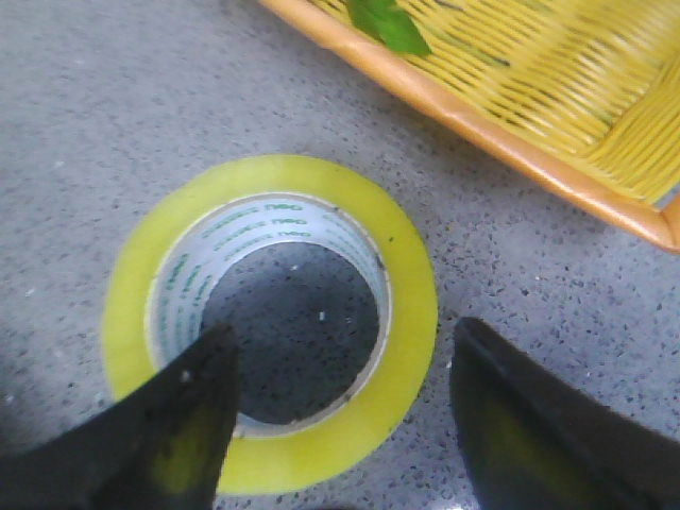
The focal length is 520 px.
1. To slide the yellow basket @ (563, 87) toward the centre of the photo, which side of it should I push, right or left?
right
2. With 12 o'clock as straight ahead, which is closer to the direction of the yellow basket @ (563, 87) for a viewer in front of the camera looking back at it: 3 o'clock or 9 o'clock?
9 o'clock
